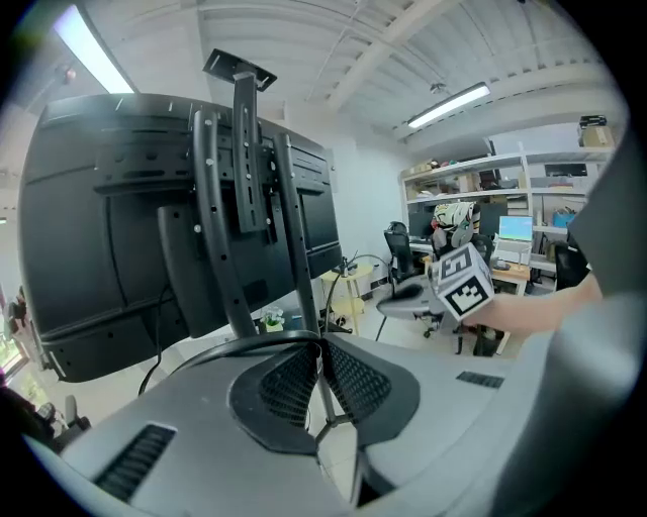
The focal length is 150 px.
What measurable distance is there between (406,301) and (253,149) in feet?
1.64

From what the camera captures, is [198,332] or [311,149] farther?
[311,149]

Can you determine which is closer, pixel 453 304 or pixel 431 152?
pixel 453 304

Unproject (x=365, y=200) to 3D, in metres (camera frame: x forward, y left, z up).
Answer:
(2.183, -0.678, 0.836)

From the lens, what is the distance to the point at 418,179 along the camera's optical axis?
2421 mm

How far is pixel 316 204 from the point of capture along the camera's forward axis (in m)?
0.70

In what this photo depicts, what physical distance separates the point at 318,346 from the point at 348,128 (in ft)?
8.97

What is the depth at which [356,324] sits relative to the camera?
153.5cm

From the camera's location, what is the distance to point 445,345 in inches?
43.71

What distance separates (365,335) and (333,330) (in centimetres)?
40.2

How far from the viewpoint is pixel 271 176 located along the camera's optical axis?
1.298ft

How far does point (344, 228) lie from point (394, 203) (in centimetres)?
131.6

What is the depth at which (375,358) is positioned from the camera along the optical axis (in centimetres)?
6.6

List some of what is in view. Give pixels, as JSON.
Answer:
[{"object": "black cable", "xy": [233, 349]}]

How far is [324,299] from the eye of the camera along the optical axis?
190.2 cm

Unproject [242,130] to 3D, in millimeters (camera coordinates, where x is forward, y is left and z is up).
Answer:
(302, 202, 323)

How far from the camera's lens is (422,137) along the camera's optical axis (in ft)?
7.91

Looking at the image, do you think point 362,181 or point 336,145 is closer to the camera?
point 336,145
